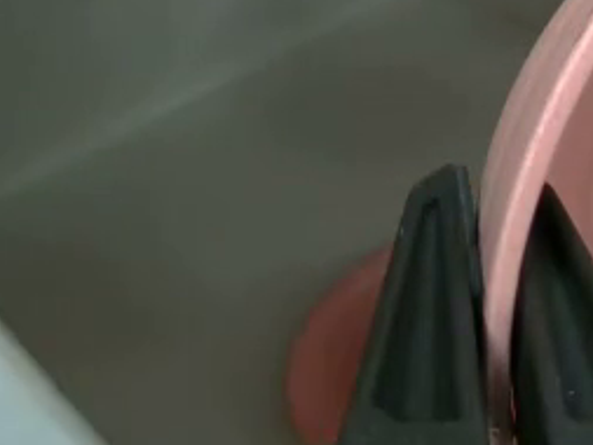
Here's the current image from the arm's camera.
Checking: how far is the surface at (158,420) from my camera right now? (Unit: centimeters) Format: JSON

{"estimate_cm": 42.0}

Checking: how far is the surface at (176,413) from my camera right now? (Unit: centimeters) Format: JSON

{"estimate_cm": 42.2}

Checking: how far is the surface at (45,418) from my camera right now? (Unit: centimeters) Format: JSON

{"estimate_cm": 13.7}

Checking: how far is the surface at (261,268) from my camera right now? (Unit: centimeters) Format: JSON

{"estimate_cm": 48.6}

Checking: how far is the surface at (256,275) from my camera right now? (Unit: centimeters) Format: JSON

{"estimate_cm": 48.2}

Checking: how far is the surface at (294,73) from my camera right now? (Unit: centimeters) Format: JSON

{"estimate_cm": 57.6}

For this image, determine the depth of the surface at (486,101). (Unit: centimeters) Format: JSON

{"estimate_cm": 55.0}

